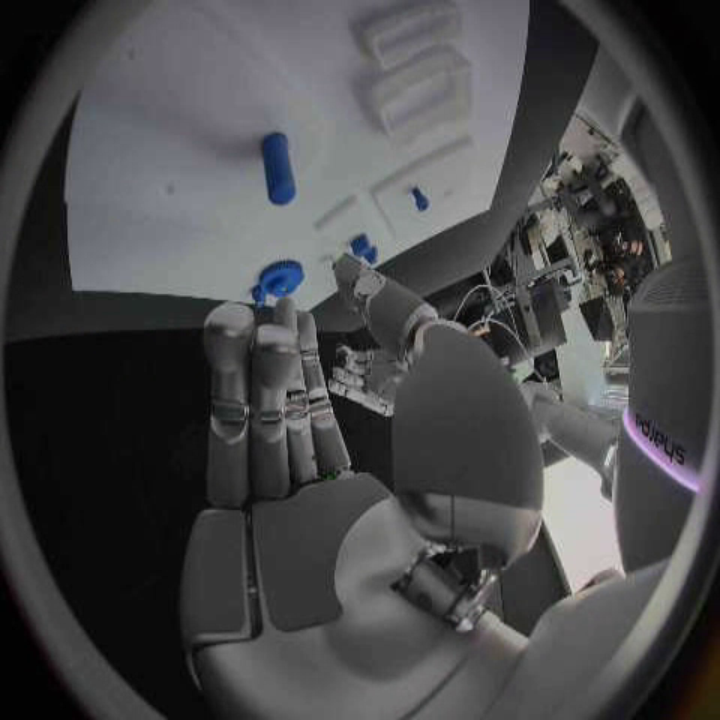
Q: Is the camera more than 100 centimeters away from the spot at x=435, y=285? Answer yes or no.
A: no
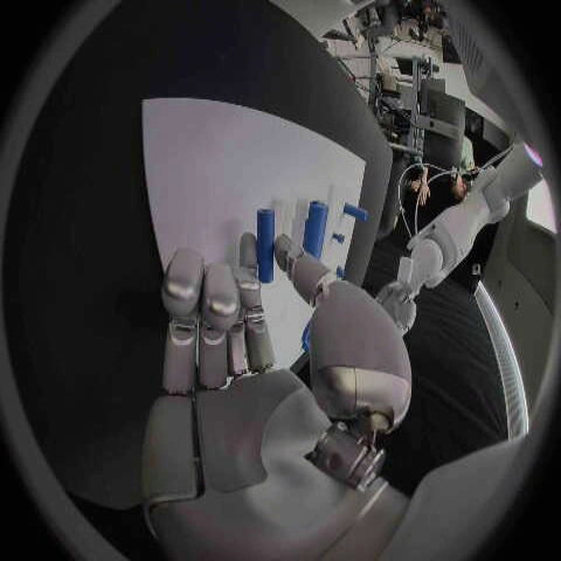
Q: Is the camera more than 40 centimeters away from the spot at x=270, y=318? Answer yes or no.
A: no
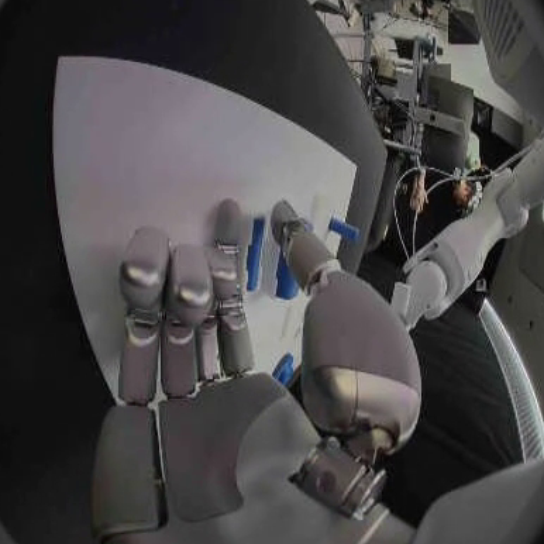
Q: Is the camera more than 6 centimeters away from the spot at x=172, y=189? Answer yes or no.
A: yes
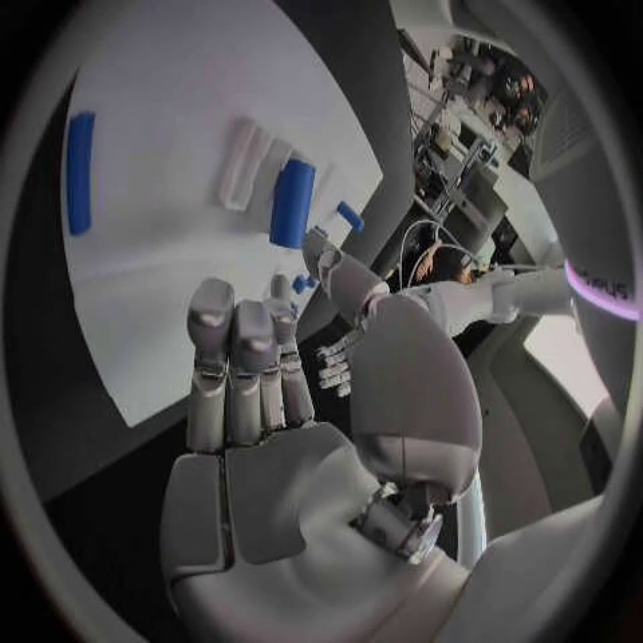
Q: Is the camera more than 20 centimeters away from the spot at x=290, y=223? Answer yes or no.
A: no
